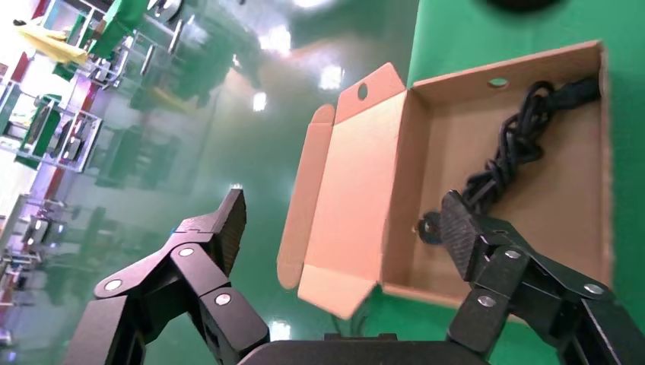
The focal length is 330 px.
If I'm looking through this camera, how far away is the point at 6,185 in m? Roughly is fine. Reply in plain English. Looks like 4.5 m.
I want to know how far the point at 22,181 is from the camera. Use m. Roughly is fine. Reply in plain English. It's roughly 4.6 m from the lens.
Work out how far the point at 458,157 is from the point at 587,344. Use m. Roughly is fine. Reply in plain English. 0.3 m or so.
Is it the point at 587,344 or the point at 564,85 that's farther from the camera? Reply in plain English. That would be the point at 564,85.
What depth does the camera see the point at 265,103 at in m? Roughly is fine. Reply in plain English. I'd estimate 2.3 m.
